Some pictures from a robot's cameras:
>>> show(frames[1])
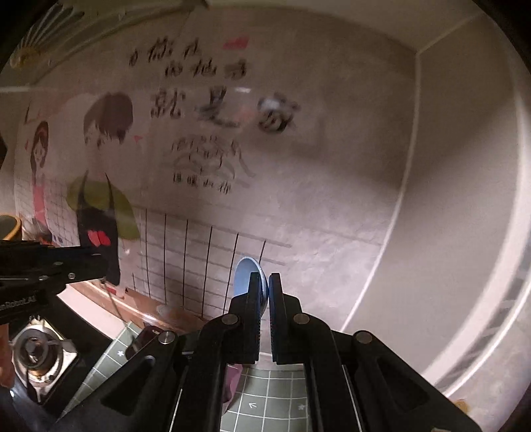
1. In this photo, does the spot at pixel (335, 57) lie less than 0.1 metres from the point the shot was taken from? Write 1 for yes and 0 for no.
0
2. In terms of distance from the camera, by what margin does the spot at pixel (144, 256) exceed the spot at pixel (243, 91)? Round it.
0.09 metres
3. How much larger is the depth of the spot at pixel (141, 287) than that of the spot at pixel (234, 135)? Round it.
0.10 metres
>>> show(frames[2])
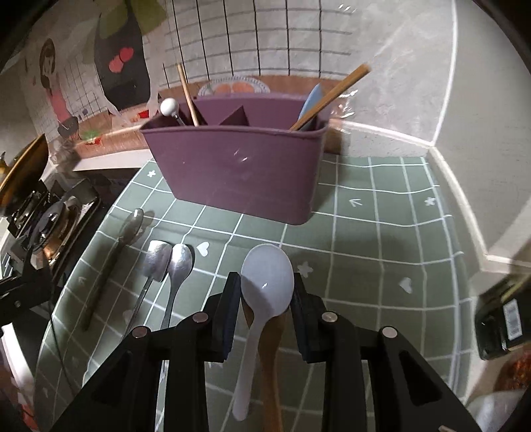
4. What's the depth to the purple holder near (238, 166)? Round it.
0.17 metres
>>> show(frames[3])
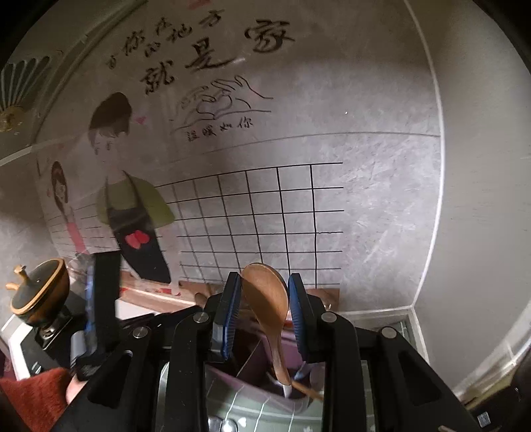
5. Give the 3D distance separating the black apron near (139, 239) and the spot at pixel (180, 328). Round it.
0.37 metres
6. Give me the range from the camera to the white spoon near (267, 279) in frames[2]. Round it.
0.11 metres
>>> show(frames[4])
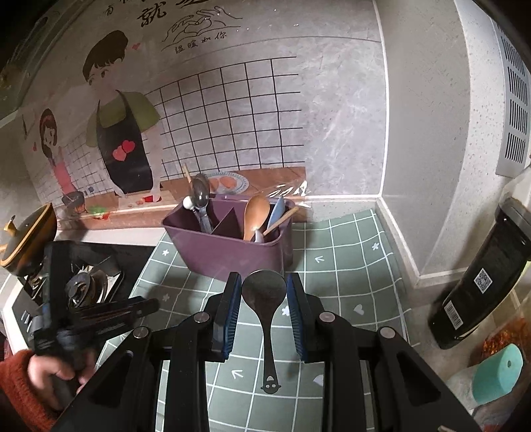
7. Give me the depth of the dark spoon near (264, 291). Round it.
0.12 metres
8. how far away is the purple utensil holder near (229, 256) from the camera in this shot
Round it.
0.26 metres
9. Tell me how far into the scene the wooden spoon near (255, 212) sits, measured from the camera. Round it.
0.26 metres
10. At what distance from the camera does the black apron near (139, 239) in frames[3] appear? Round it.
0.37 metres
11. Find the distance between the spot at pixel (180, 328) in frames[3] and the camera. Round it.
0.07 metres
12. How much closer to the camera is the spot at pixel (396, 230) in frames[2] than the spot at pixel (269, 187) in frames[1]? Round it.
0.09 metres
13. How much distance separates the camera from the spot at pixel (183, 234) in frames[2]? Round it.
0.21 metres
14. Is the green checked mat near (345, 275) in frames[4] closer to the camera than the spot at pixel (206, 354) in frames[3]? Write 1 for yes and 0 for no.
0
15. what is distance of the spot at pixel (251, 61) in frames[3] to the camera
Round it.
0.19 metres
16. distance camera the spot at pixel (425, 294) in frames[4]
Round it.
0.20 metres
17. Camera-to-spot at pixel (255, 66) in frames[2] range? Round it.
0.22 metres
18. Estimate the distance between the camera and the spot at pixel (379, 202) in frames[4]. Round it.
0.34 metres
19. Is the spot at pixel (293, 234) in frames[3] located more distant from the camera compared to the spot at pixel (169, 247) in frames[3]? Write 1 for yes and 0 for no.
0
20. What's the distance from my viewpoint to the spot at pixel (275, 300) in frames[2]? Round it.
0.10 metres
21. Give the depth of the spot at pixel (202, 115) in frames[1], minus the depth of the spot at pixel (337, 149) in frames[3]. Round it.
0.03 metres
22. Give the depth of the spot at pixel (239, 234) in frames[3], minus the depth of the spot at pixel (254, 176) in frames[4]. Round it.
-0.07 metres
